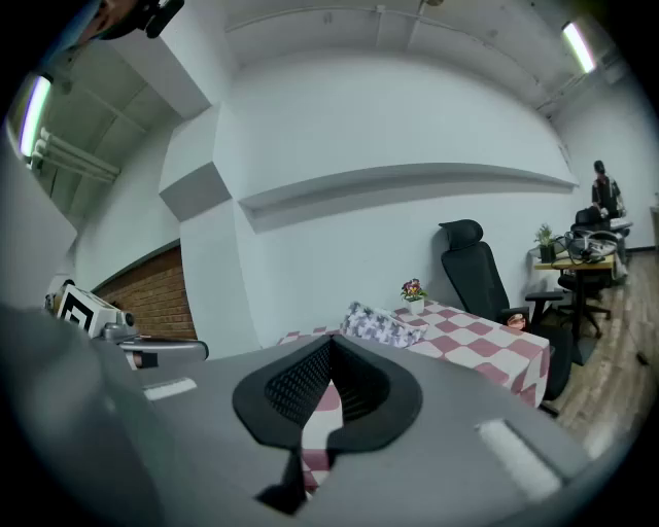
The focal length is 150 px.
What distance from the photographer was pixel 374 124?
0.704 metres

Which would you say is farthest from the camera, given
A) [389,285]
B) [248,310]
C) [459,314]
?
[389,285]

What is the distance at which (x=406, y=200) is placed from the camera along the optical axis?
837mm

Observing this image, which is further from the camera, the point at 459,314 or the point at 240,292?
the point at 240,292

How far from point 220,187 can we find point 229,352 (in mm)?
832

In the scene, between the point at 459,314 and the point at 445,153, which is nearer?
the point at 459,314

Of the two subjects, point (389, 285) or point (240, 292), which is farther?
point (389, 285)

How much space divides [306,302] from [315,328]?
152mm

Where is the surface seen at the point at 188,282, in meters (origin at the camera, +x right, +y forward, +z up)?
(-0.769, 0.661, -0.122)

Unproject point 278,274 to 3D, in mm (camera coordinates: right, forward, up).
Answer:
(-295, 838, -80)

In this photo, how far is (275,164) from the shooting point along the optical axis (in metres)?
0.701

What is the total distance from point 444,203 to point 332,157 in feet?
2.435

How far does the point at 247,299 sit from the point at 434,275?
996 millimetres

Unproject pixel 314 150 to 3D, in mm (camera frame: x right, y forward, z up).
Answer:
(-87, 698, 560)

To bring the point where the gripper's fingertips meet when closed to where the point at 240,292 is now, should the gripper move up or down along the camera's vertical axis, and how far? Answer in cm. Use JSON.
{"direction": "down", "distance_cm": 9.8}

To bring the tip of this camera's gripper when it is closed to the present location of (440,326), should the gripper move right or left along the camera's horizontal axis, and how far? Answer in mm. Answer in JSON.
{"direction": "right", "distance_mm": 392}

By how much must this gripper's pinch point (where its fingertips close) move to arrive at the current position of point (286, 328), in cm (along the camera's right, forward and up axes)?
(-24.5, 71.1, -33.7)

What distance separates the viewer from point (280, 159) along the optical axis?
0.701m

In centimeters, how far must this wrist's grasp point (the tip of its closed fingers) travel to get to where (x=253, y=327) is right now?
68.2

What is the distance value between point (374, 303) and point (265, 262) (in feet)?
2.130

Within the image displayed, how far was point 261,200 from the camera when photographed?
2.552 feet

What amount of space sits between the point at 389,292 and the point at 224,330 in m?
0.878

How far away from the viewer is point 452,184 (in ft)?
2.736

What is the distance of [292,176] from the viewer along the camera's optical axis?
694 mm

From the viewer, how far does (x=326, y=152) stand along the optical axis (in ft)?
2.284

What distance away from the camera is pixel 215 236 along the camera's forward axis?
0.665 meters

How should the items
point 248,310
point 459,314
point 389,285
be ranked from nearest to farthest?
point 459,314
point 248,310
point 389,285
